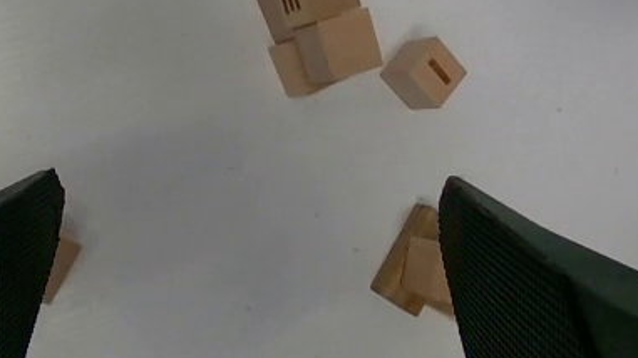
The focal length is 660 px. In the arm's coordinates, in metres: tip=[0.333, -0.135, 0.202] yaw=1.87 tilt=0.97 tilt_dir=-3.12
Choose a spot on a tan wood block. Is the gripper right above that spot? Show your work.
Tan wood block: pixel (421, 225)
Where the gripper would land: (122, 150)
Error right in the picture ≈ 0.172 m
Error up in the picture ≈ -0.045 m
Picture right, in the arm's axes = (cos(yaw), sin(yaw)) = (cos(1.87), sin(1.87)) = (-0.295, 0.956)
Picture up, in the arm's axes = (-sin(yaw), cos(yaw)) = (-0.956, -0.295)
Move = error right × picture right + error up × picture up = 0.172 × (-0.295, 0.956) + (-0.045) × (-0.956, -0.295) = (-0.008, 0.178) m
New position = tip + move = (0.333, -0.135) + (-0.008, 0.178) = (0.325, 0.043) m
Distance to move = √((-0.008)² + 0.178²) = 0.178 m
Lined up (within 0.02 m)? 0.178 ≥ 0.02, so no
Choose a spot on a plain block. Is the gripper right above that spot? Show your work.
Plain block: pixel (268, 0)
Where the gripper would land: (122, 150)
Error right in the picture ≈ 0.075 m
Error up in the picture ≈ 0.079 m
Picture right, in the arm's axes = (cos(yaw), sin(yaw)) = (cos(1.87), sin(1.87)) = (-0.295, 0.956)
Picture up, in the arm's axes = (-sin(yaw), cos(yaw)) = (-0.956, -0.295)
Move = error right × picture right + error up × picture up = 0.075 × (-0.295, 0.956) + 0.079 × (-0.956, -0.295) = (-0.098, 0.048) m
New position = tip + move = (0.333, -0.135) + (-0.098, 0.048) = (0.235, -0.087) m
Distance to move = √((-0.098)² + 0.048²) = 0.109 m
Lined up (within 0.02 m)? 0.109 ≥ 0.02, so no
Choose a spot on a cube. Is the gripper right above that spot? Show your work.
Cube: pixel (339, 49)
Where the gripper would land: (122, 150)
Error right in the picture ≈ 0.094 m
Error up in the picture ≈ 0.050 m
Picture right, in the arm's axes = (cos(yaw), sin(yaw)) = (cos(1.87), sin(1.87)) = (-0.295, 0.956)
Picture up, in the arm's axes = (-sin(yaw), cos(yaw)) = (-0.956, -0.295)
Move = error right × picture right + error up × picture up = 0.094 × (-0.295, 0.956) + 0.050 × (-0.956, -0.295) = (-0.076, 0.075) m
New position = tip + move = (0.333, -0.135) + (-0.076, 0.075) = (0.257, -0.060) m
Distance to move = √((-0.076)² + 0.075²) = 0.107 m
Lined up (within 0.02 m)? 0.107 ≥ 0.02, so no
